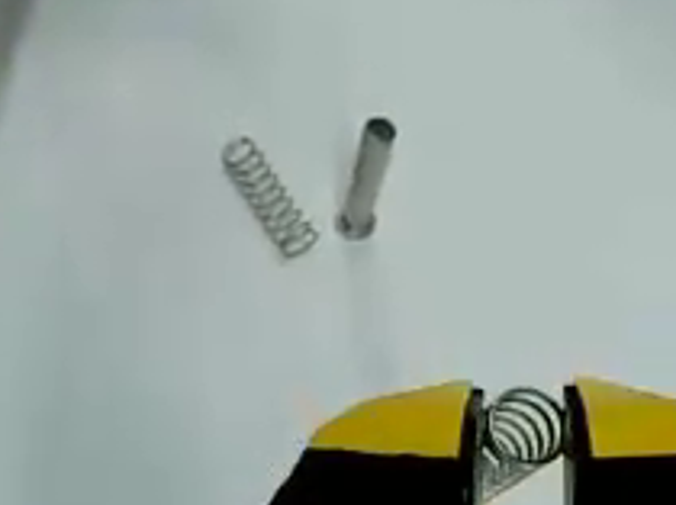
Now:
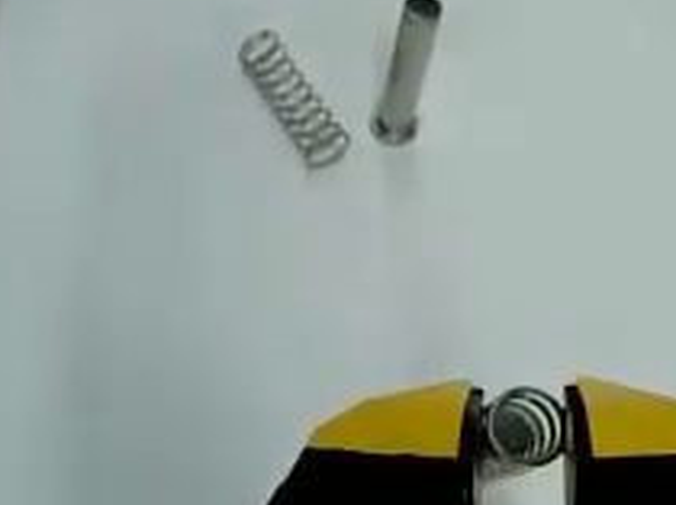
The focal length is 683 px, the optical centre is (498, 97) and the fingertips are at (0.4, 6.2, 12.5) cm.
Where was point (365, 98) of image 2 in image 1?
[331, 199]
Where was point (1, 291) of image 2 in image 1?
[14, 359]
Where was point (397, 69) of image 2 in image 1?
[359, 176]
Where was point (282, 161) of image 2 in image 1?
[258, 251]
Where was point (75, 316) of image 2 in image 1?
[70, 380]
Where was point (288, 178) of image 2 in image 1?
[263, 266]
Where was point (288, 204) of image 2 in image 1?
[262, 287]
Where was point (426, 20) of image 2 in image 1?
[383, 142]
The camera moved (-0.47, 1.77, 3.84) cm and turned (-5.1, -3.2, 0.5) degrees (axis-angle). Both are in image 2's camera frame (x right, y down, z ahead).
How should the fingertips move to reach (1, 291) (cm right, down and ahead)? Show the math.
Match in image 1: (14, 359)
Lens distortion: too large to triangulate
Depth by eye ≈ 15.4 cm
Right of the camera ≈ -14.5 cm
Down from the camera ≈ 5.6 cm
From the fingertips = (right, down, depth) - fingertips = (-14.5, 5.6, 15.4) - (0.4, 6.2, 12.5) = (-14.9, -0.6, 2.9) cm
Would closing now pinch that exact spot? no
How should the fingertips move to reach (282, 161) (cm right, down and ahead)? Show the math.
Match in image 1: (258, 251)
Lens distortion: too large to triangulate
Depth by eye ≈ 21.2 cm
Right of the camera ≈ -7.0 cm
Down from the camera ≈ 2.1 cm
From the fingertips = (right, down, depth) - fingertips = (-7.0, 2.1, 21.2) - (0.4, 6.2, 12.5) = (-7.4, -4.1, 8.7) cm
Would closing now pinch that exact spot? no
